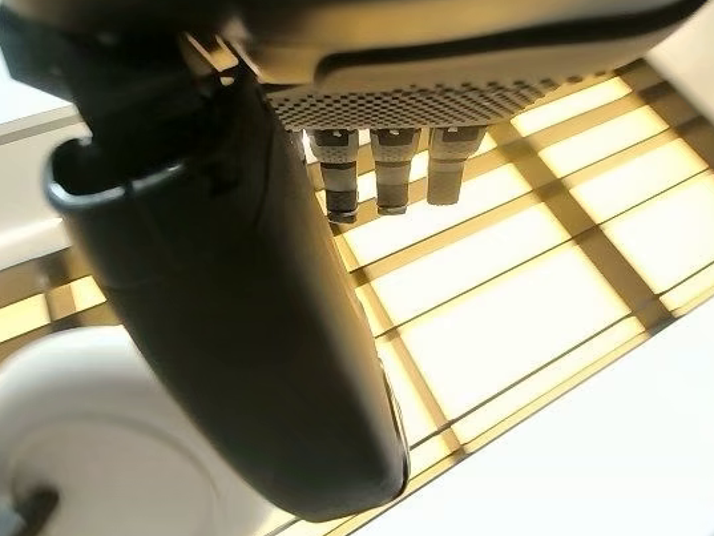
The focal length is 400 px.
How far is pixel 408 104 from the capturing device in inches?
3.03

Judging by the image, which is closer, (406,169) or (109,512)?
(406,169)

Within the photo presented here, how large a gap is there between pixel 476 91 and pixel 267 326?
0.175ft

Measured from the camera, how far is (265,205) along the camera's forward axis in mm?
59

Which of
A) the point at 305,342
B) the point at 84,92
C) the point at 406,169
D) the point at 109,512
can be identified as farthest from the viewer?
the point at 109,512

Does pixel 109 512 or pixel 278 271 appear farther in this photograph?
pixel 109 512

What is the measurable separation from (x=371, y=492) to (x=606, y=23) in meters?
0.111

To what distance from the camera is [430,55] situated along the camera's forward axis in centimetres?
5.8

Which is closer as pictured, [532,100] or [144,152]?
[144,152]

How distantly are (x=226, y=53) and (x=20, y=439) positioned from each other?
0.867 feet

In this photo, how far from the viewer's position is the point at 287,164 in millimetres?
64

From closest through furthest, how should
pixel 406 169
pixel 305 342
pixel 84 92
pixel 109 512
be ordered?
pixel 84 92, pixel 305 342, pixel 406 169, pixel 109 512

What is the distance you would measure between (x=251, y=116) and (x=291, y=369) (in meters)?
0.044

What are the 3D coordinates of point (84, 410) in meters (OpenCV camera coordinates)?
(-0.143, 0.075, 0.210)

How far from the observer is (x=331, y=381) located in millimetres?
81

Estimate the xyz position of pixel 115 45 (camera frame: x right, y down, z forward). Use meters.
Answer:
(-0.029, -0.027, 0.049)

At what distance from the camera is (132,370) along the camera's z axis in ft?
0.666

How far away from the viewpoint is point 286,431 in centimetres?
8.6

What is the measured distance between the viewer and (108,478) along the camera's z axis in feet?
0.754

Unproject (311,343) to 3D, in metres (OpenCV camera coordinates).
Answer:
(-0.008, 0.014, 0.073)

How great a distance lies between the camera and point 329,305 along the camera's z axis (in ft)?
0.243

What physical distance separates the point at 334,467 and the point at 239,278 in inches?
2.41

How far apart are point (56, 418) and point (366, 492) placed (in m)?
0.194
